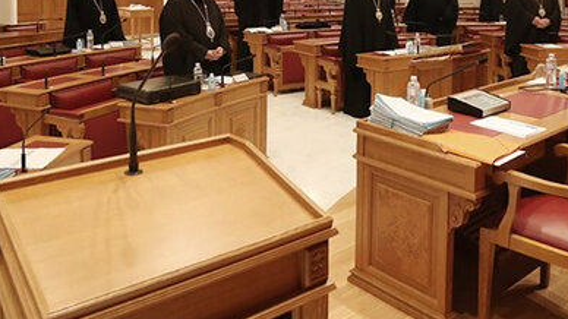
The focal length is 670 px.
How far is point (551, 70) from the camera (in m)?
4.84
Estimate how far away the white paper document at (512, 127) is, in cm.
361.3
